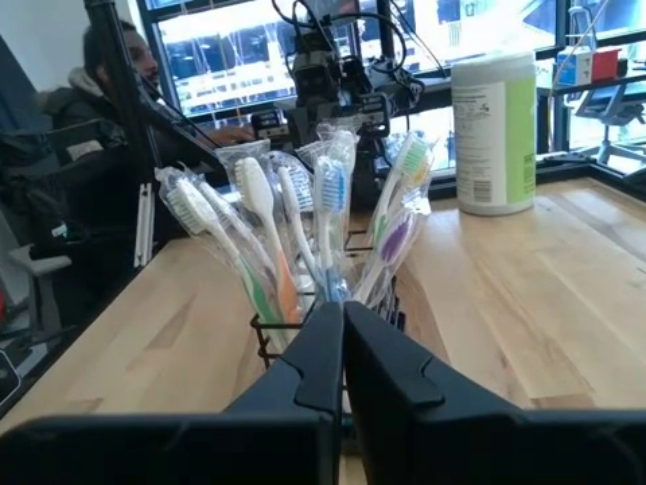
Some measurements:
Comparing the surface at <260, 174> and the surface at <62, 384>, the more distant object is the surface at <62, 384>.
Comparing the surface at <59, 205> and the surface at <543, 236>, the more distant object is the surface at <59, 205>.
Comparing the surface at <135, 449> and the surface at <486, 66>, the more distant object is the surface at <486, 66>.
From the surface at <543, 236> to the surface at <18, 431> it is 570 millimetres.
